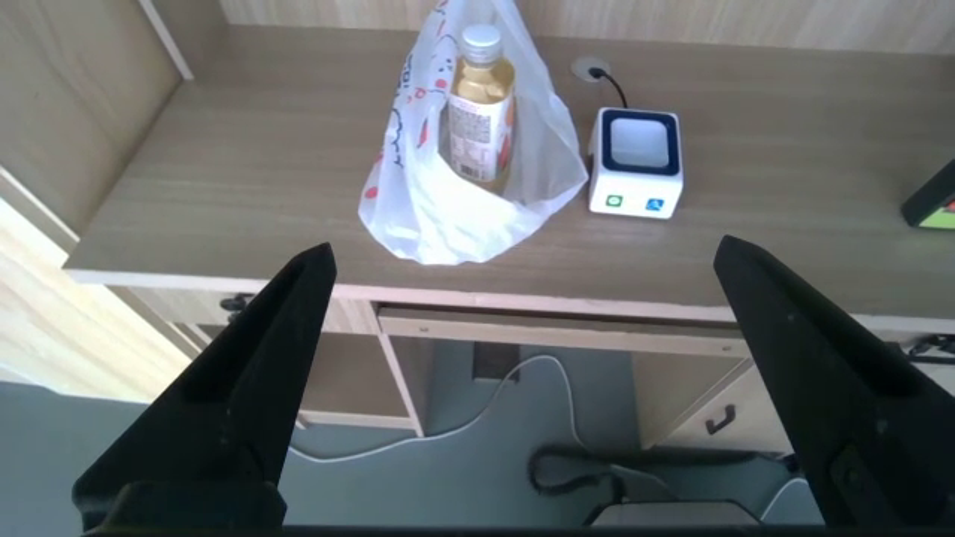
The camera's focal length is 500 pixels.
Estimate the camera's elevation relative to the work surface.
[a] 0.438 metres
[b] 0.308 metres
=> [a] 0.438 metres
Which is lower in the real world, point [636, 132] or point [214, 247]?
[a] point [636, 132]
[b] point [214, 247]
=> [b] point [214, 247]
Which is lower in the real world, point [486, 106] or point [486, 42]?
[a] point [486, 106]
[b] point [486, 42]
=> [a] point [486, 106]
